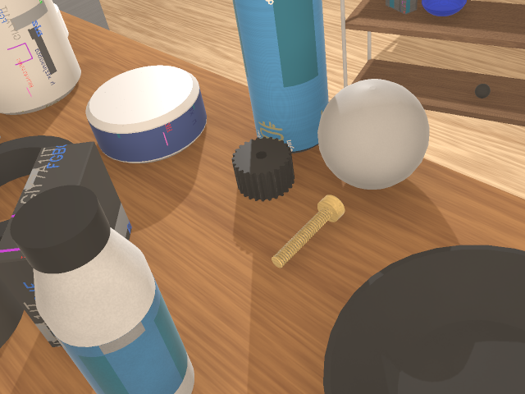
Range to the bolt near (326, 213)?
1: 15.8cm
2: 31.8cm
3: 127.8cm
4: 63.7cm
Answer: 2
Find the distance between the can near (147, 114) and the camera.
1: 84.8cm
2: 25.0cm
3: 56.4cm
4: 37.6cm
Answer: 4
Find the distance between the can near (147, 114) and the ball near (373, 134).
1: 16.3cm
2: 9.9cm
3: 26.8cm
Answer: 1
I'm wondering how far the bolt near (326, 213) is from the bottle near (100, 296).
1: 16.0cm
2: 33.3cm
3: 7.7cm
Answer: 1
Depth estimate for the ball near (373, 134), please.
1: 16.4cm
2: 29.6cm
Answer: 2
Estimate how far from the lens the bottle near (100, 296) is.
1: 12.5cm
2: 19.1cm
Answer: 2
checking depth order, the spot at pixel (73, 106) or the spot at pixel (425, 289) nearer the camera?
1: the spot at pixel (425, 289)
2: the spot at pixel (73, 106)
Answer: 1
